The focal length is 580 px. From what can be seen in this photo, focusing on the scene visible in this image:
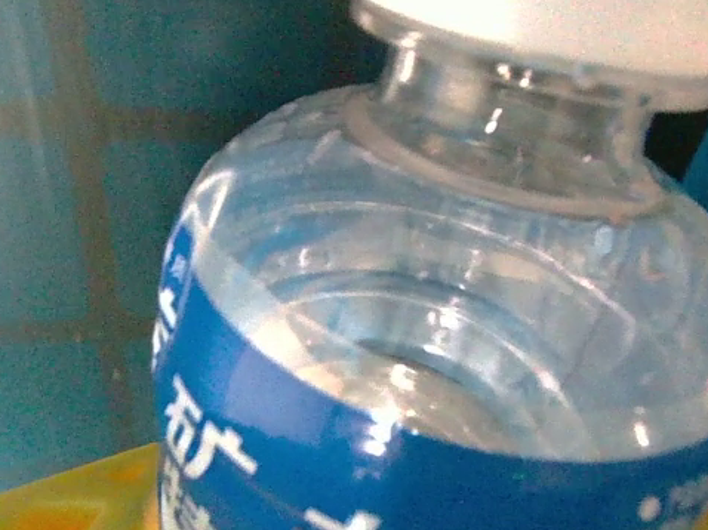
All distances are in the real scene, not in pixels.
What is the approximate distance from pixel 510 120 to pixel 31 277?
9.6cm

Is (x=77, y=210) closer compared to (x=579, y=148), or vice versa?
(x=579, y=148)

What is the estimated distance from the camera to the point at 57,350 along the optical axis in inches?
4.86

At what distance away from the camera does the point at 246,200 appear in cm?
6.2

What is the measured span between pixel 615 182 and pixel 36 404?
5.06 inches

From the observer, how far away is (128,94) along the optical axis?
9.4cm

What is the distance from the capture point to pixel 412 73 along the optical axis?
0.203 feet

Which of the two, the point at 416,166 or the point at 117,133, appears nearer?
the point at 416,166

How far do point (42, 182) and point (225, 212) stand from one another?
2.23 inches

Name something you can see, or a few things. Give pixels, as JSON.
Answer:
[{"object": "clear plastic bottle", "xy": [449, 384]}]

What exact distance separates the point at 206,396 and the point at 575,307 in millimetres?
36

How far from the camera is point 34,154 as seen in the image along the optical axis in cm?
9.8

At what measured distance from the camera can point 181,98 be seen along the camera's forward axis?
9.5 cm

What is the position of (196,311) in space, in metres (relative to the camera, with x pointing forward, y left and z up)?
(0.058, 0.016, -0.005)

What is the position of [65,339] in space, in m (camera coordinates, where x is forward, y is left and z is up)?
(0.122, 0.059, -0.015)

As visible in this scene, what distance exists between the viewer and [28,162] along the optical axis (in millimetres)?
99

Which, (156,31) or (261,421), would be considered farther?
(156,31)

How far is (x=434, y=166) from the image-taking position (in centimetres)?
6.0
